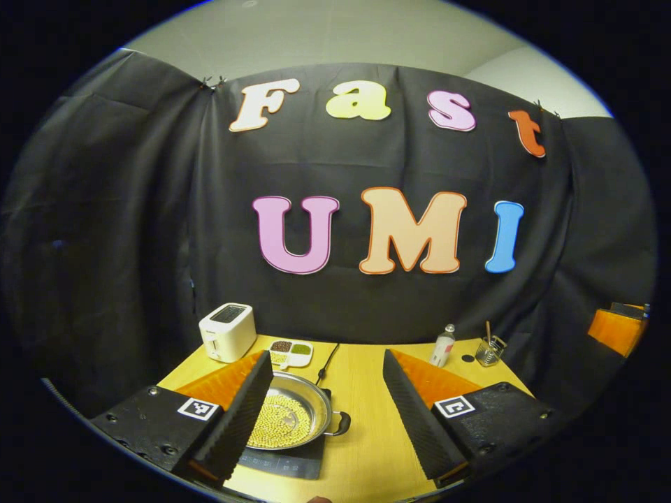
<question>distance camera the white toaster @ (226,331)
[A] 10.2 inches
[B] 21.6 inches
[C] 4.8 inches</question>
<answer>B</answer>
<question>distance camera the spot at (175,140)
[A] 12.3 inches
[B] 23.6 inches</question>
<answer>B</answer>
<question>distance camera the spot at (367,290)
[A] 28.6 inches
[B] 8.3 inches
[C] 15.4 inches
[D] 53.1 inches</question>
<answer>A</answer>
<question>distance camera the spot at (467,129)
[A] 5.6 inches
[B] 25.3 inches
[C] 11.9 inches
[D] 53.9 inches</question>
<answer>B</answer>
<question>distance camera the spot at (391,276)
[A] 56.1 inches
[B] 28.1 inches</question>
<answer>B</answer>
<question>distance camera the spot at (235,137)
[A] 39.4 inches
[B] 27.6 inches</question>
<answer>B</answer>
